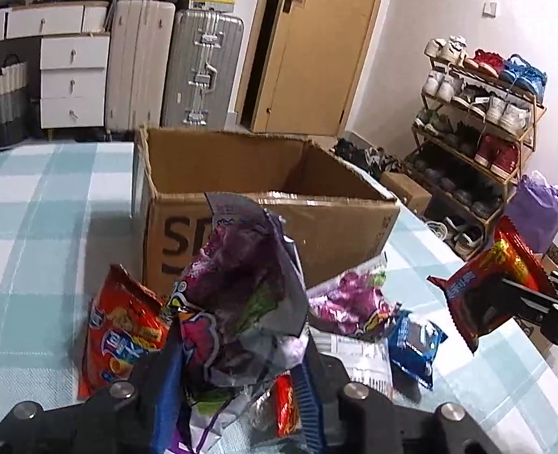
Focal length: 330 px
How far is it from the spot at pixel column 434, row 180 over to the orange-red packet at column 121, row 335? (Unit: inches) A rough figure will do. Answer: Straight line: 84 inches.
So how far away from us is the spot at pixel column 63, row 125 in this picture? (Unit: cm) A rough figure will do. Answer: I'd estimate 165 centimeters.
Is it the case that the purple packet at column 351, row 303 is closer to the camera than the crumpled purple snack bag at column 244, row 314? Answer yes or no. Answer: no
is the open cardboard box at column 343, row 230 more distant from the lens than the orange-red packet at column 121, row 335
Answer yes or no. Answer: yes
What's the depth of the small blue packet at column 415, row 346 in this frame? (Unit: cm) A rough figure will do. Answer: The camera is 29 centimeters from the small blue packet at column 415, row 346.
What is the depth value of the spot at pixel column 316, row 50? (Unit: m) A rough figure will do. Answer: 2.41 meters from the camera.
